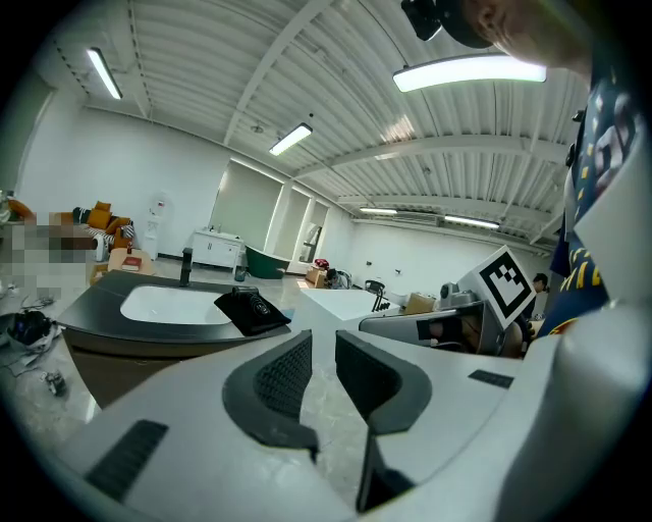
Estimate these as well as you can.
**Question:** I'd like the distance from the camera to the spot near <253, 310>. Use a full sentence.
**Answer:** From the lens, the spot near <253, 310> is about 0.61 m away.

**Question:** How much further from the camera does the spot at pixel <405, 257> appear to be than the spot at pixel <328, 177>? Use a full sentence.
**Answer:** The additional distance from the camera to the spot at pixel <405, 257>, beyond the spot at pixel <328, 177>, is 0.75 m.

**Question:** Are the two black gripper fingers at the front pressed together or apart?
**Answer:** They are apart, with a gap between them.

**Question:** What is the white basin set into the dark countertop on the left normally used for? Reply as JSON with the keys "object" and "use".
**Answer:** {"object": "sink", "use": "washing things with water"}

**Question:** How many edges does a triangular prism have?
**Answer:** A triangular prism has nine edges.

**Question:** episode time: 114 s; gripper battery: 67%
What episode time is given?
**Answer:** 114 seconds

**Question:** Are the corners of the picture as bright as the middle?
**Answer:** No, the corners fade to black around the wide, rounded view.

